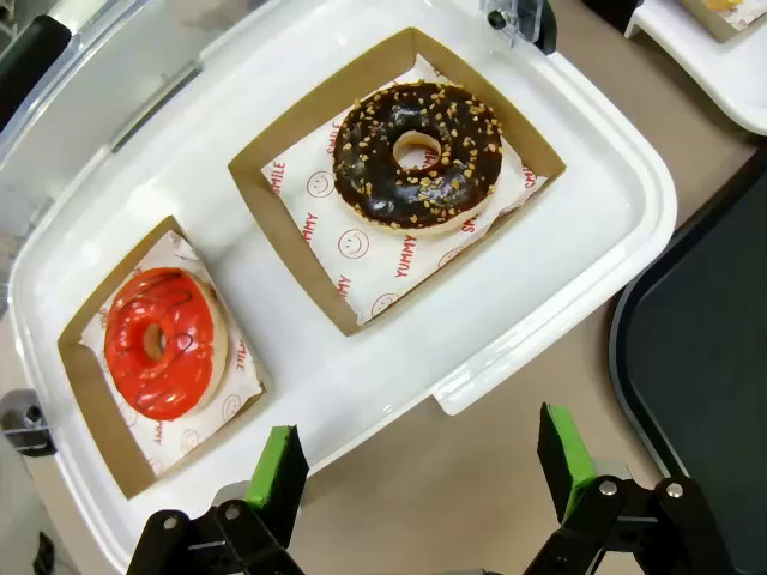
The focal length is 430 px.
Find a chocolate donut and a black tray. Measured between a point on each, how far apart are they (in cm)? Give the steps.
Chocolate donut: at (438, 116), depth: about 21.3 cm
Black tray: at (688, 332), depth: about 21.2 cm
Difference across the image: about 18.8 cm
Depth difference = 21.3 - 21.2 = 0.1 cm
Distance = sqrt(difference across the image^2 + depth difference^2) = sqrt(18.8^2 + 0.1^2) = 18.8 cm
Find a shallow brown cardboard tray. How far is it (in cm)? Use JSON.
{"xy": [390, 59], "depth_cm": 23.7}
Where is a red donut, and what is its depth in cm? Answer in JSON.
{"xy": [165, 342], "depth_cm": 23.2}
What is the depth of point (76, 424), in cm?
27.6
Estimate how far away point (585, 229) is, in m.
0.23
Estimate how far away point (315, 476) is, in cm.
24.7
